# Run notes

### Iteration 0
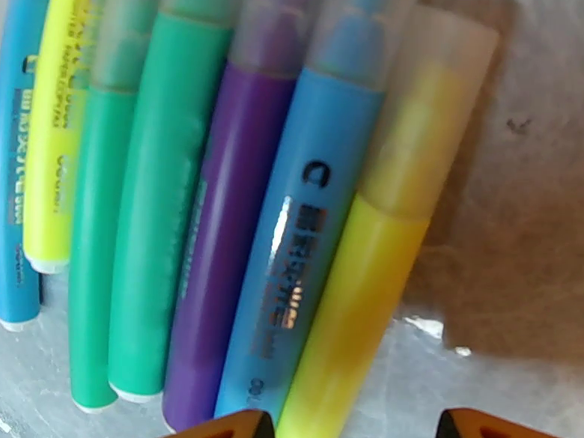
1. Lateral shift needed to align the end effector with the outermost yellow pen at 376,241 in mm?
right by 4 mm

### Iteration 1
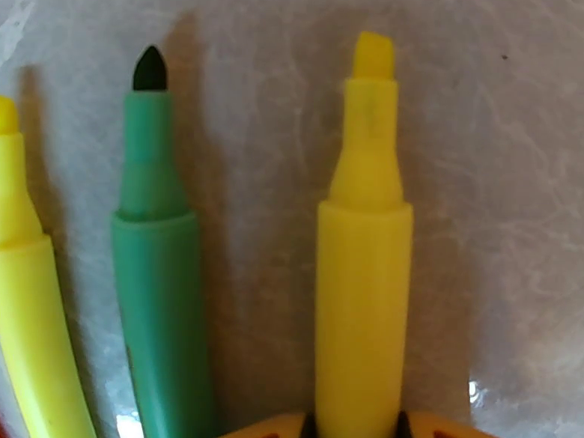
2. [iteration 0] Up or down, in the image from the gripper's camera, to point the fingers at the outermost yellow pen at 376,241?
up
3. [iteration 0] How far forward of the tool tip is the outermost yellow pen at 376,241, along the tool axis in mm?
approx. 16 mm

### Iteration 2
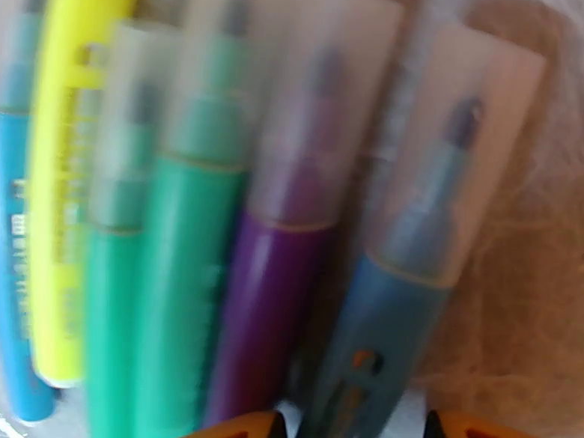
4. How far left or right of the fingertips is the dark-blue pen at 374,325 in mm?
right by 3 mm
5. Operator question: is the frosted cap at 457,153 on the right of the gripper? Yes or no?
yes
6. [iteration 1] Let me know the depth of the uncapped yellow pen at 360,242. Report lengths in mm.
approx. 73 mm

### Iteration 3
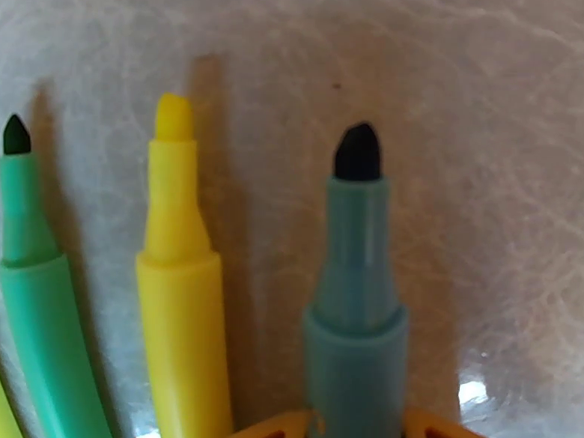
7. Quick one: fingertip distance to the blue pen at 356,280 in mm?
approx. 40 mm
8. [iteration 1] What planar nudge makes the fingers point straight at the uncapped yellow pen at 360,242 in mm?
right by 0 mm / up by 41 mm
